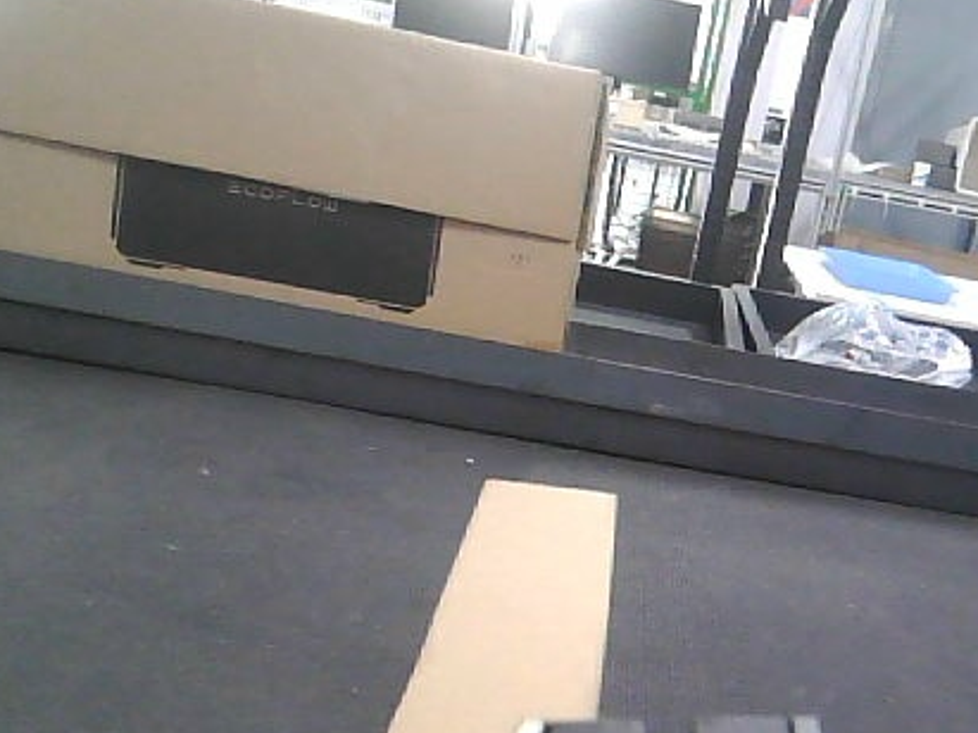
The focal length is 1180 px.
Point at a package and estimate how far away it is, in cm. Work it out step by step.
Pixel: (167, 132)
Edges: (244, 292), (295, 13)
Size in pixels = √((295 − 244)² + (292 − 13)²) = 284 px
Physical size ≈ 21.6 cm
Distance = focal length × physical size ÷ size in pixels = 1180 × 21.6 ÷ 284 = 89.7 cm
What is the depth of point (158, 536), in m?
0.696
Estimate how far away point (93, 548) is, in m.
0.666
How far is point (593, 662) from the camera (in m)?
0.350
